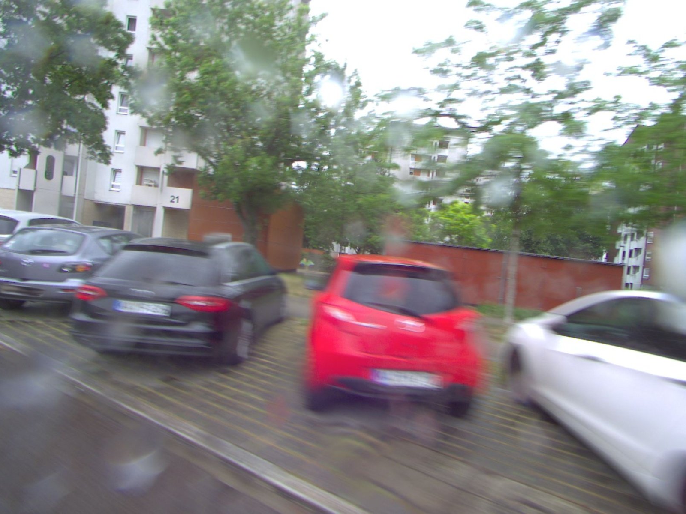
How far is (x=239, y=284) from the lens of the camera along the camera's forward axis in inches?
184

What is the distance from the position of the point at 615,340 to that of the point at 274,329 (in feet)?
18.0

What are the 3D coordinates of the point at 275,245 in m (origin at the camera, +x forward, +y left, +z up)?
(18.28, 2.85, 0.45)

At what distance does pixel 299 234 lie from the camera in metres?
23.4

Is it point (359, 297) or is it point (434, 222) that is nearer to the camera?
point (359, 297)

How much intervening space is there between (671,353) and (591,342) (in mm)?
648

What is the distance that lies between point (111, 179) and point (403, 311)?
3295 cm

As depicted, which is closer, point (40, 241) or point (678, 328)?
point (678, 328)

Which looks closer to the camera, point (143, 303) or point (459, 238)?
point (143, 303)

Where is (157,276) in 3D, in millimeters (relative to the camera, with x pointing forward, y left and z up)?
(4427, 1898, -194)

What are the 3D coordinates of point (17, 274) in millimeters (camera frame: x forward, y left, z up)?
(6479, 4789, -249)

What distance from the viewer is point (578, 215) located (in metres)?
8.54

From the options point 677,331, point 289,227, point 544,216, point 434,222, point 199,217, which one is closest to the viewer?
point 677,331

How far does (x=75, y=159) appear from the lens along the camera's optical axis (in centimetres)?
3056

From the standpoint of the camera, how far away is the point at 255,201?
552 inches

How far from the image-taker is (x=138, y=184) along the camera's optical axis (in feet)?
101

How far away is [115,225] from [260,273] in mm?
32473

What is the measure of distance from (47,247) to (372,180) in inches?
556

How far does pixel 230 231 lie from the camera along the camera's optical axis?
17.2 meters

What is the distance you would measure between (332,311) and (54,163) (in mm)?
32394

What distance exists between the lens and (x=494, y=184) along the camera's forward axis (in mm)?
9420

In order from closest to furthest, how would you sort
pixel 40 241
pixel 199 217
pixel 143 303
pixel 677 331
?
pixel 677 331 < pixel 143 303 < pixel 40 241 < pixel 199 217

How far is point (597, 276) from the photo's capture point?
1631 cm
